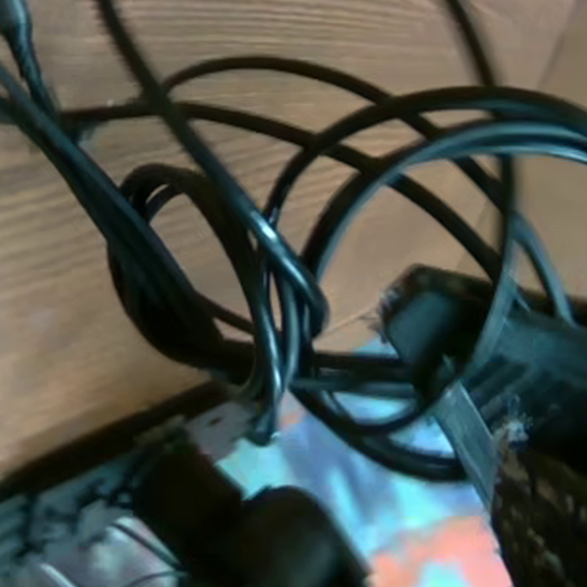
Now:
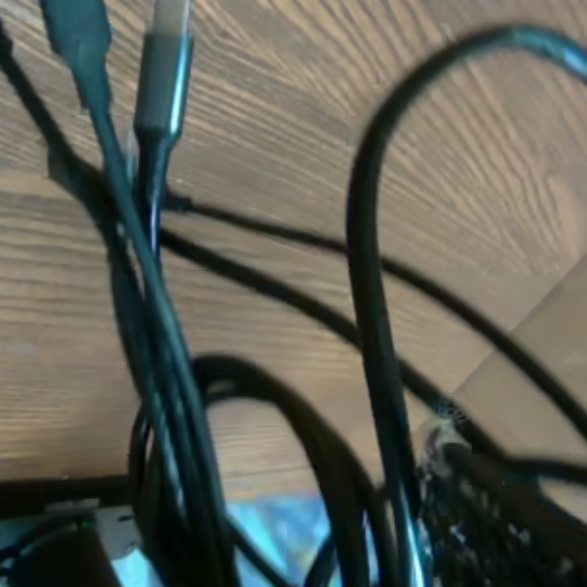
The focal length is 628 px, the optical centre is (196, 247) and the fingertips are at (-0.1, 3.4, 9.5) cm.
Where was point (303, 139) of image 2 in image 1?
[215, 8]
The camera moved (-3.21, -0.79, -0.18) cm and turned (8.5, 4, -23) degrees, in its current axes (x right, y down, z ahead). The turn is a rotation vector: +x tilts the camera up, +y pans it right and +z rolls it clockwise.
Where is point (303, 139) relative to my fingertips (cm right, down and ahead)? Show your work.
Same point in image 1: (215, 8)
Lens distortion: small
Corrected for the turn = (215, 8) rotated by (-8.5, -4, 23) degrees = (242, 125)
Shift in x = 242 - 303 = -61 px
Pixels from centre = 242 - 196 = 46 px
Depth = (focal length * move right - pixels from centre * move ahead) / shift = (628 * (-3.21) - 46 * (-0.18)) / (-61) = (-2015.88 - (-8.28)) / (-61) = -2007.6 / (-61) = 32.9 cm
Right of the camera = (x - centre x) * depth / focal length = (303 - 196) * 32.9 / 628 = 5.6 cm
Down from the camera = (y - centre y) * depth / focal length = (139 - 247) * 32.9 / 628 = -5.7 cm
From the fingertips = (right, down, depth) - fingertips = (5.6, -5.7, 32.9) - (-0.1, 3.4, 9.5) = (5.7, -9.1, 23.4) cm
Is that point where the fingertips would close? no
